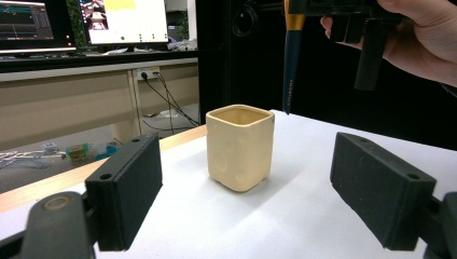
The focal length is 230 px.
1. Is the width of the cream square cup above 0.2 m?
no
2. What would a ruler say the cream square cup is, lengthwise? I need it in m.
Around 0.137 m, longest side.
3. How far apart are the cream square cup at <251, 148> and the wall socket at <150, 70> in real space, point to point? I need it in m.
roughly 1.391 m
